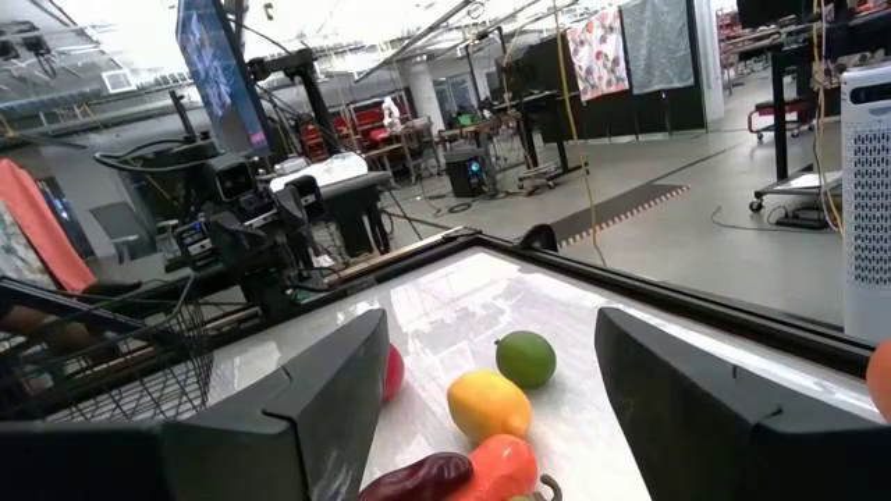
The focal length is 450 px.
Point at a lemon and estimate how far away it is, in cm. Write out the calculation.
Location: (490, 409)
Edges: (450, 410), (527, 399)
Apparent size = sqrt((527 - 450)^2 + (410 - 399)^2) = 78 px
Real size: about 6.1 cm
Depth = focal length * real size / apparent size = 450 * 6.1 / 78 = 35.2 cm
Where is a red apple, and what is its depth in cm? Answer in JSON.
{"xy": [400, 368], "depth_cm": 43.6}
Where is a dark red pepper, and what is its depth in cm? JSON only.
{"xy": [428, 479], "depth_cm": 26.0}
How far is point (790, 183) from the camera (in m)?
2.808
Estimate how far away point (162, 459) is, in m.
0.037
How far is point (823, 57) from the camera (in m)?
2.241
